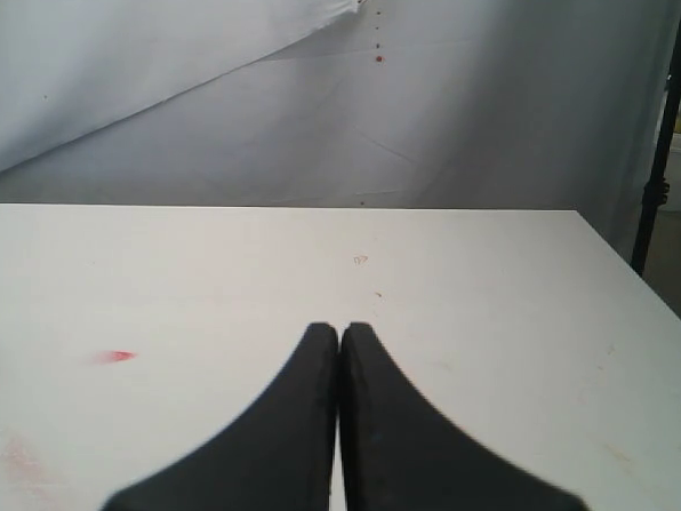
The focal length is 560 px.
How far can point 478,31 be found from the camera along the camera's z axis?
0.898 meters

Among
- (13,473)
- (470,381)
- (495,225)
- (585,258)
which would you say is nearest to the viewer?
(13,473)

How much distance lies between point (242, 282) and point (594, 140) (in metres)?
0.729

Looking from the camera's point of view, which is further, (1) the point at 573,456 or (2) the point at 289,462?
(1) the point at 573,456

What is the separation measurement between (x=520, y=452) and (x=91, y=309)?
0.368 metres

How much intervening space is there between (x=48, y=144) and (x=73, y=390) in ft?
2.207

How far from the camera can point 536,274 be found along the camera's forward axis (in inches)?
22.82

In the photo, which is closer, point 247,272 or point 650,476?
point 650,476

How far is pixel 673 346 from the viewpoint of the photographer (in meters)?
0.481

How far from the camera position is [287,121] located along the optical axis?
0.951m

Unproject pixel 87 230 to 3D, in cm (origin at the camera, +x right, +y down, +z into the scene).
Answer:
(-28.7, -2.9, 63.7)

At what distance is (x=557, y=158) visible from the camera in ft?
3.288

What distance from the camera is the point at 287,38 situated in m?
0.883

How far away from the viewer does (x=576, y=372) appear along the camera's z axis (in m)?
0.448

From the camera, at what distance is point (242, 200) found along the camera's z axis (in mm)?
1014

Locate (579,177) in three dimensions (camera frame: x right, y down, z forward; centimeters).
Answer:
(42.9, -14.0, 102.0)

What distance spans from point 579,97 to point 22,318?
2.887ft

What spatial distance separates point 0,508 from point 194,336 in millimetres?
180

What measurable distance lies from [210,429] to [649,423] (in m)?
0.302

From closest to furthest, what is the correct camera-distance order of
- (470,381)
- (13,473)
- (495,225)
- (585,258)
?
(13,473)
(470,381)
(585,258)
(495,225)

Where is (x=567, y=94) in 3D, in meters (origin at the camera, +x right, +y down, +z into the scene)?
(0.380, -0.270, 0.949)

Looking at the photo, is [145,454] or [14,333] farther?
[14,333]

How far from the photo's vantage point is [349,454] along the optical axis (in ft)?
0.312
